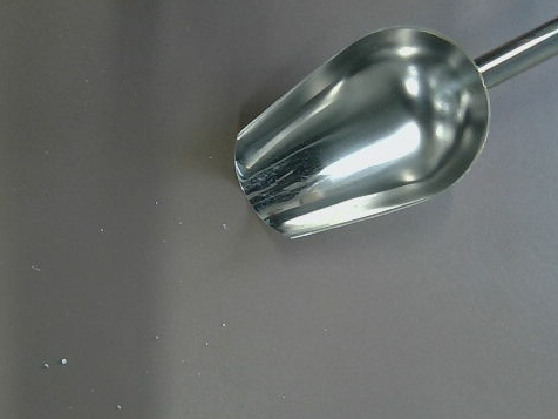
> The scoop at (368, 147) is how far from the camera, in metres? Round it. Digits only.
0.32
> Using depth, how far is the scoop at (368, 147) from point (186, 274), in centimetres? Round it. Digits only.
14
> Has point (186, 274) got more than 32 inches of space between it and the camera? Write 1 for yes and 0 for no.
0
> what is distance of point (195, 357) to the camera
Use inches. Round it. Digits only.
13
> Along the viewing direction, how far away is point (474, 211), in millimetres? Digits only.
347
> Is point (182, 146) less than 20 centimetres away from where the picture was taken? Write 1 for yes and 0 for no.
0
